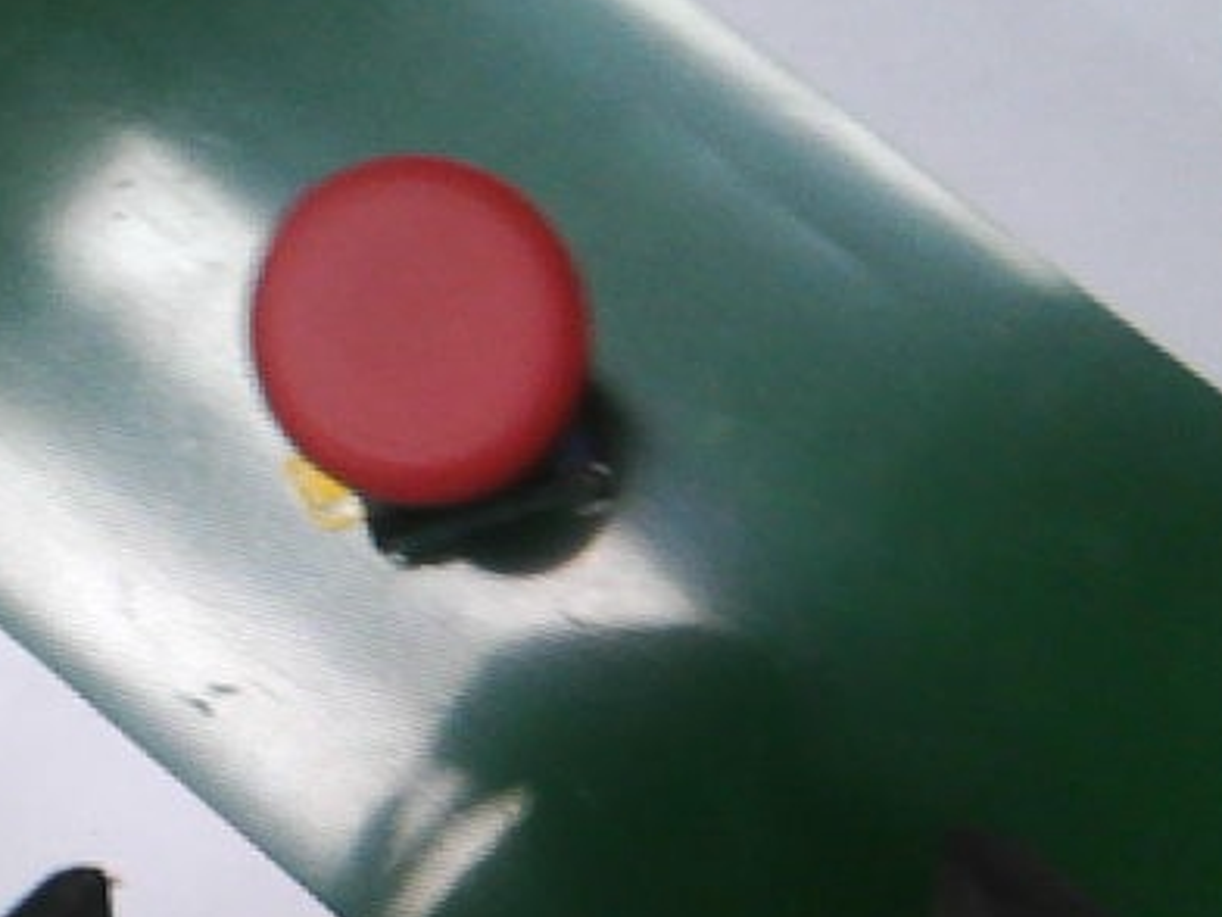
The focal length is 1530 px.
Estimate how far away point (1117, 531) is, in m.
0.228
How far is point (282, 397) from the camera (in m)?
0.175
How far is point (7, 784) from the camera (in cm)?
31.6
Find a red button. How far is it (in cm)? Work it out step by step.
Position in the image: (419, 329)
Opposite edges: (420, 157), (420, 503)
Size in pixels = 503 - 157 = 346 px
Physical size ≈ 3.9 cm
Depth = focal length · physical size / size in pixels = 1530 · 3.9 / 346 = 17.2 cm
